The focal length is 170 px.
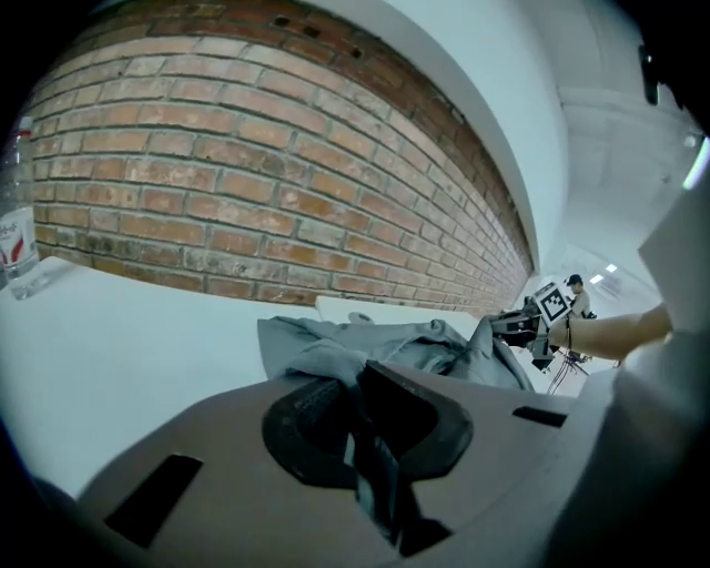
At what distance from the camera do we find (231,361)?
6.98 inches

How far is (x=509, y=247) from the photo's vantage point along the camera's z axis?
0.943 meters

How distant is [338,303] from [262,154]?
0.376 metres

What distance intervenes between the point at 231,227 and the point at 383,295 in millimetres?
481

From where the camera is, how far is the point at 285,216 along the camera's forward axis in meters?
0.336

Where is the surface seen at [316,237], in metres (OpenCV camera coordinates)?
(-0.099, -0.107, 0.387)

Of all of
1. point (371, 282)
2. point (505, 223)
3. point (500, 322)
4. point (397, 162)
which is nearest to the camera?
point (500, 322)

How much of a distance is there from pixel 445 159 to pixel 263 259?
23.89 inches

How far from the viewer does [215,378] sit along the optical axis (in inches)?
5.80

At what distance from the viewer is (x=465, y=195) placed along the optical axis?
53.2 cm

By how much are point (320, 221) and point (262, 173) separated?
162mm

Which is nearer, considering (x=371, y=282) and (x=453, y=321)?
(x=371, y=282)

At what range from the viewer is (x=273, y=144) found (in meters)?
0.255

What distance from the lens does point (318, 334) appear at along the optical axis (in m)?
0.259

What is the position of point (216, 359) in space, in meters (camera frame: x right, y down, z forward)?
(-0.184, 0.101, 0.168)

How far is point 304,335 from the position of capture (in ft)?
0.880

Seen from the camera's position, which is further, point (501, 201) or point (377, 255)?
point (501, 201)
